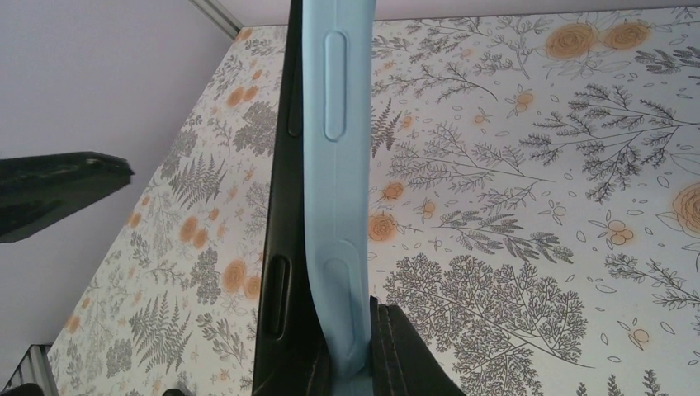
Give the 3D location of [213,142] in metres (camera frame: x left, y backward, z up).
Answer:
(0.232, -0.594, 0.099)

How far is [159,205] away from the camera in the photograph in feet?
2.005

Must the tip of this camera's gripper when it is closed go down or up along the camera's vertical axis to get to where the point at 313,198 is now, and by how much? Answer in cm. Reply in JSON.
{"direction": "up", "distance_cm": 3.4}

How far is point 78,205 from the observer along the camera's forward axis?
9.9 centimetres

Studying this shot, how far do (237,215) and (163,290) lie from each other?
0.162m

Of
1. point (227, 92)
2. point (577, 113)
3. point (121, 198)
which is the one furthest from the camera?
point (121, 198)

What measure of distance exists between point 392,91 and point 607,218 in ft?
0.834

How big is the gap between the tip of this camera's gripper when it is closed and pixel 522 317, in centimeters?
20.9

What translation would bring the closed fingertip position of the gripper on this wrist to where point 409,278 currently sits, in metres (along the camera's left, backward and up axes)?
(-0.050, -0.221, -0.035)

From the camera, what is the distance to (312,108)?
63 millimetres

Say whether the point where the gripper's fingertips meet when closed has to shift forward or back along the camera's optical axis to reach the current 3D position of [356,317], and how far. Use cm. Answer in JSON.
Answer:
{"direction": "back", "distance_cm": 2.2}

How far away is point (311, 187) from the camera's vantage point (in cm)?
6.7

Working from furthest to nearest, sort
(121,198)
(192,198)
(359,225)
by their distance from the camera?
(121,198)
(192,198)
(359,225)

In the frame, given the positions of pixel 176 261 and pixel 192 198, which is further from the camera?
pixel 192 198

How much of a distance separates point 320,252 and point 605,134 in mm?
294

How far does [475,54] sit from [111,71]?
61.2 cm

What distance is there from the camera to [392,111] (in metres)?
0.402

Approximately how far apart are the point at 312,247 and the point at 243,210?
43.3 cm

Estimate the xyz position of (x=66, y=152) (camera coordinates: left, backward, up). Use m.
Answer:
(0.495, -0.609, 0.085)

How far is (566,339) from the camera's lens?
0.780ft

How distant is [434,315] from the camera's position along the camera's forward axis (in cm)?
29.2

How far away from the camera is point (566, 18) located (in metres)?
0.329

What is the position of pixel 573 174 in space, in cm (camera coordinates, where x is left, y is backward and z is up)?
(-17.3, -27.5, 2.1)

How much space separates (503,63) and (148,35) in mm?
623

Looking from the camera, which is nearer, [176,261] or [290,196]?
[290,196]

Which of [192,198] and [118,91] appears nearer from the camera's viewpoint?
[192,198]

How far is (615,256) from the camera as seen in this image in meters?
0.241
